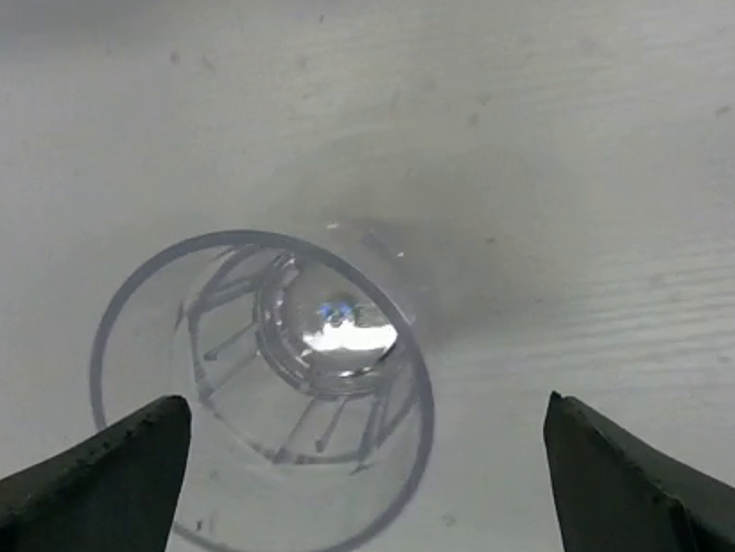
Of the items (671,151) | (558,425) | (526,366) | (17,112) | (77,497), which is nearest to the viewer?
(77,497)

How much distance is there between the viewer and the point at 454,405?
247mm

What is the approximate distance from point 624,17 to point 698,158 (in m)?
0.05

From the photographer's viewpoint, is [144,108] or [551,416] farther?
[144,108]

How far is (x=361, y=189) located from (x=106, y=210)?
9.5 cm

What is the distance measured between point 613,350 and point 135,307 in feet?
0.57

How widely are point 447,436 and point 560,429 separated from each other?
0.375 ft

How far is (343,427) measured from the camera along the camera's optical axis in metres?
0.26

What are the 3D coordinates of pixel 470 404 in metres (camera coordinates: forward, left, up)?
(0.245, -0.037, -0.046)

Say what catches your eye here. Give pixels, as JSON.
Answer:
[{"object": "small clear glass", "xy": [264, 393]}]

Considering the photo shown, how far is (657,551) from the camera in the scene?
8.8cm

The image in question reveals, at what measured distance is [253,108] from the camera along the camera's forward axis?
24.1cm

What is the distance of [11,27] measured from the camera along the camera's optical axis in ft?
0.83

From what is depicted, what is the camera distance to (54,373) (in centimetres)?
27.8

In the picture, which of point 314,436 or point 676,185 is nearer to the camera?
point 676,185

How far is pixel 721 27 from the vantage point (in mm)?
207

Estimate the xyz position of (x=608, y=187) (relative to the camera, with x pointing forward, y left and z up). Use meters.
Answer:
(0.222, -0.077, 0.028)

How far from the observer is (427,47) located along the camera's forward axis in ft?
0.74
